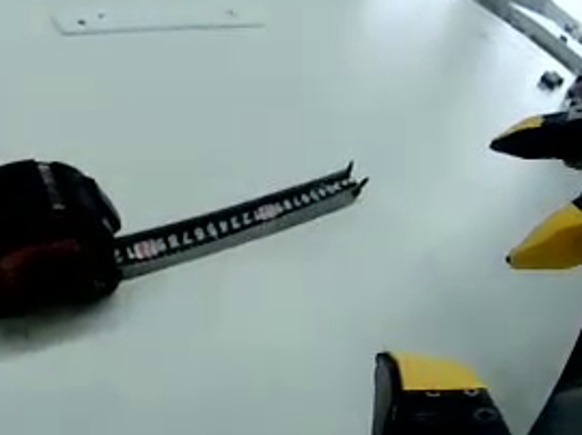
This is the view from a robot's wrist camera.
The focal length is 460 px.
### Range to the spot at pixel 414,151 (cm)? No need to be exact.
52 cm

### How far is the case at pixel 31,235 from me, looking through this camera (cm)? No need to be exact.
18 cm

### Roughly how far is the spot at pixel 7,328 from the case at pixel 31,235 in the actual scene (cm)? No need to be exact.
8 cm

### I want to know how far the spot at pixel 233,304 is from the camera. (Unit: cm) No need to be exact.
29 cm

### Estimate how far from the lens the spot at pixel 481,360 is. (Unit: cm) No need to be exact.
34 cm

### Q: distance between the spot at pixel 414,151 and the spot at pixel 233,304 (cm)? No need to be exact.
32 cm

